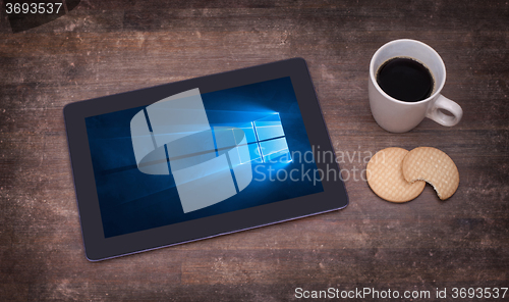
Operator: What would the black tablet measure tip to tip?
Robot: 26.5 cm
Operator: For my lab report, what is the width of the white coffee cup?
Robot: 7.8 cm
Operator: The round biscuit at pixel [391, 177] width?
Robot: 5.7 cm
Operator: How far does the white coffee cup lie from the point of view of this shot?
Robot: 41.8 cm
